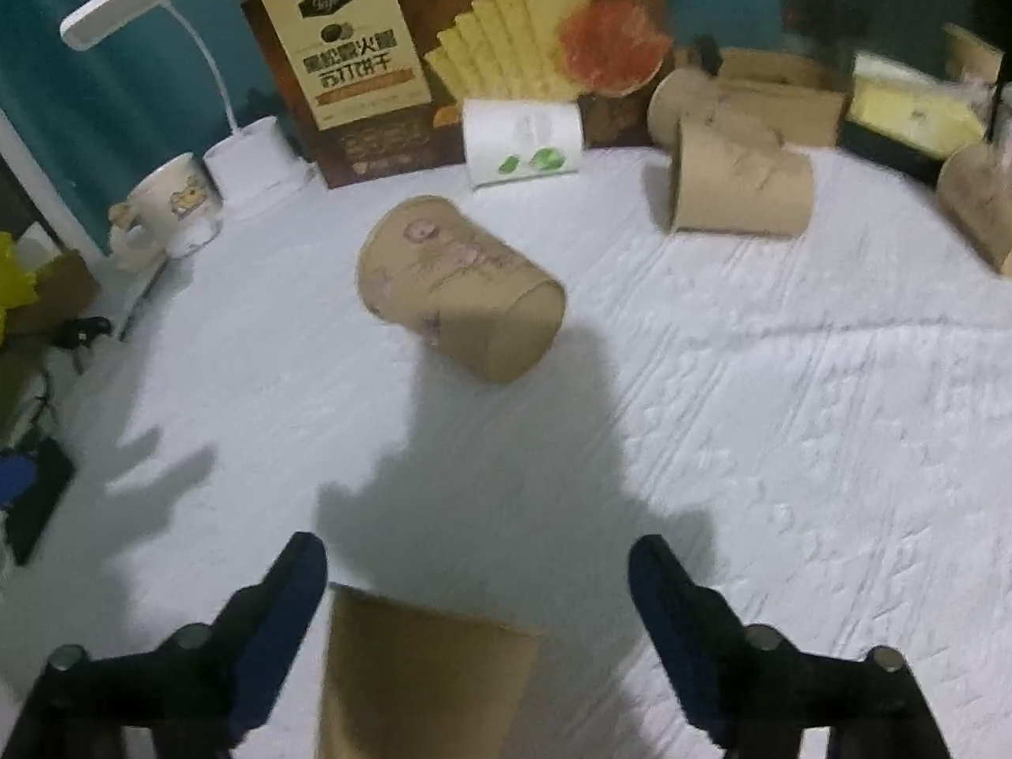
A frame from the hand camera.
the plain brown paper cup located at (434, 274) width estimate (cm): 5.7
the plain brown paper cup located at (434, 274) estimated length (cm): 10.1
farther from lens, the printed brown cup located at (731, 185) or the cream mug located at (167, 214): cream mug
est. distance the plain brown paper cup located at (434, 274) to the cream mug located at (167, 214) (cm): 41.7
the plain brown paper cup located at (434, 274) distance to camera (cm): 20.5
